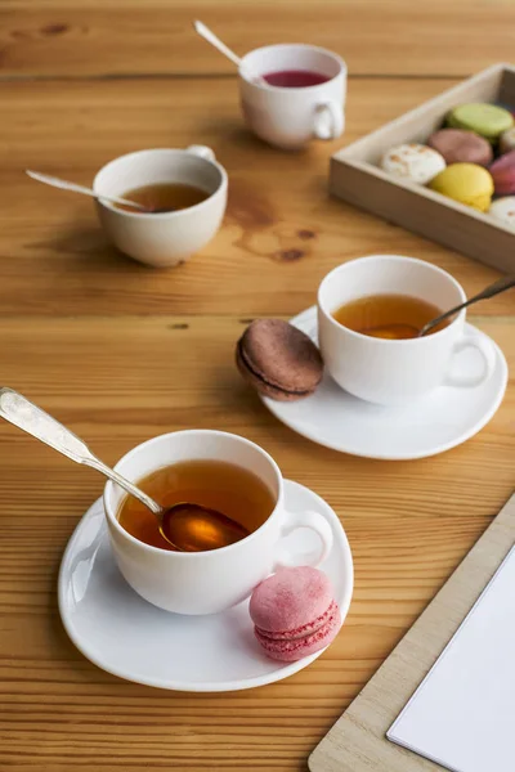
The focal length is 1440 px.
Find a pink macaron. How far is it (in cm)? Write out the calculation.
Position in the image: (295, 613)
Endpoints: (280, 659), (309, 566)
Span in pixels = sqrt((309 - 280)^2 + (659 - 566)^2) = 97 px
True span ≈ 4.6 cm
Distance from the camera = focal length * true span / span in pixels = 1440 * 4.6 / 97 = 68.3 cm
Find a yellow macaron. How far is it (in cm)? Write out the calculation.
Position in the image: (465, 184)
Endpoints: (435, 176), (492, 193)
Span in pixels = sqrt((492 - 435)^2 + (193 - 176)^2) = 59 px
True span ≈ 4.2 cm
Distance from the camera = focal length * true span / span in pixels = 1440 * 4.2 / 59 = 102.5 cm
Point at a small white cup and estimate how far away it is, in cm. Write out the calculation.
Position in the image: (220, 564)
Endpoints: (107, 523), (331, 541)
Span in pixels = sqrt((331 - 107)^2 + (541 - 523)^2) = 225 px
True span ≈ 10.9 cm
Distance from the camera = focal length * true span / span in pixels = 1440 * 10.9 / 225 = 69.8 cm
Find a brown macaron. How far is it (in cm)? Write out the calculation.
Position in the image: (278, 360)
Endpoints: (243, 332), (316, 387)
Span in pixels = sqrt((316 - 243)^2 + (387 - 332)^2) = 91 px
True span ≈ 5.3 cm
Distance from the camera = focal length * true span / span in pixels = 1440 * 5.3 / 91 = 83.9 cm
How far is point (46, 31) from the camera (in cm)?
135.5
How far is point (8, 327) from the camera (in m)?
0.93
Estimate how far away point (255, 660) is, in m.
0.69
